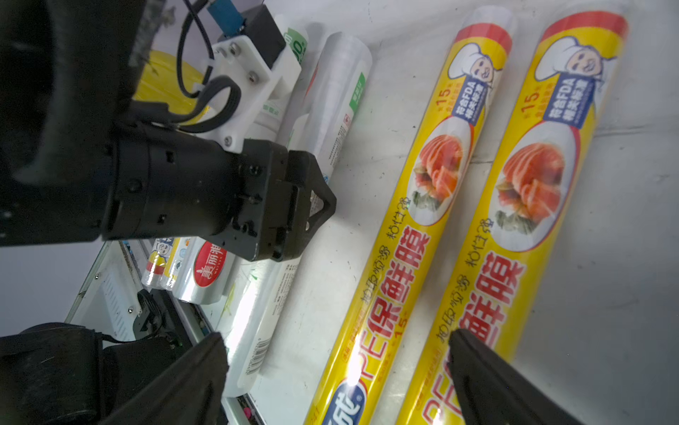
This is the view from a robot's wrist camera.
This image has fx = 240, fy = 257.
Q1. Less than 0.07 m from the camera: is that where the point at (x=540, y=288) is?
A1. nope

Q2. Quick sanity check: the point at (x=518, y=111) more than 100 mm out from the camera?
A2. yep

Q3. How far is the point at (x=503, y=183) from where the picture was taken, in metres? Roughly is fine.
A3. 0.14 m

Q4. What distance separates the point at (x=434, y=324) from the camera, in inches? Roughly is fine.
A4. 6 in

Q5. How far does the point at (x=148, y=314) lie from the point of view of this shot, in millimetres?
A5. 307 mm

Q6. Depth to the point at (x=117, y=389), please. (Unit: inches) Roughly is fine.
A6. 9 in

